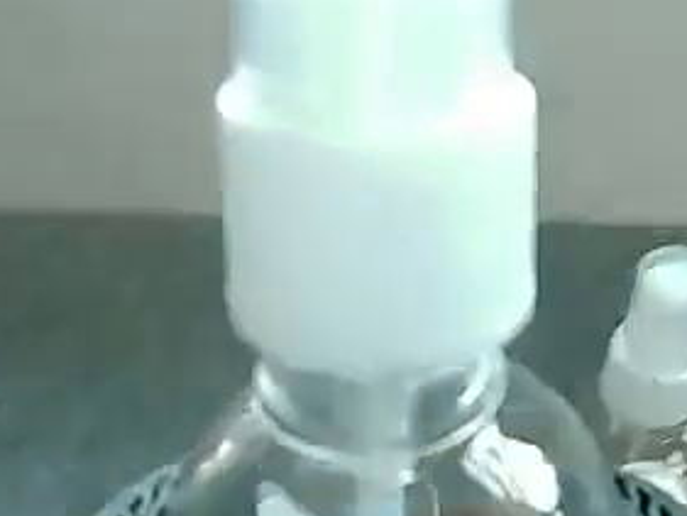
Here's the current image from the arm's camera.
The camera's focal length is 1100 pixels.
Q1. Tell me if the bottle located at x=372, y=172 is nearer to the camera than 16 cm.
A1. Yes

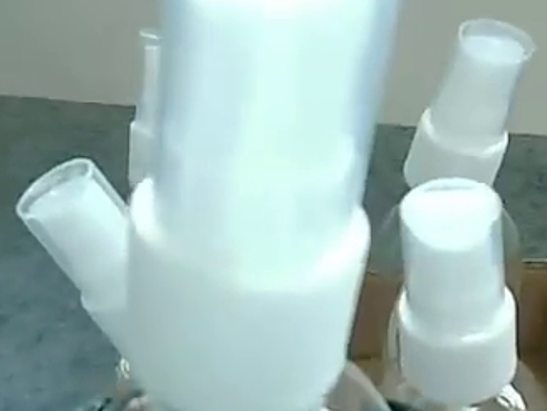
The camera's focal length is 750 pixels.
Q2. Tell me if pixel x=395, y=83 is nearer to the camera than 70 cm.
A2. Yes

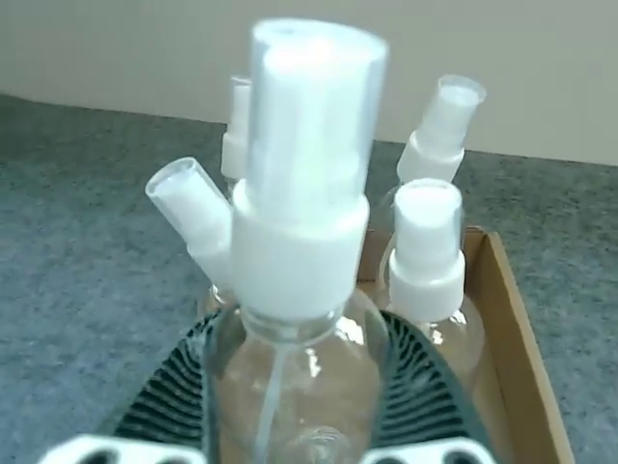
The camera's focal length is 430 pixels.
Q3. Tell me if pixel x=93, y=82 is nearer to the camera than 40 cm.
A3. No

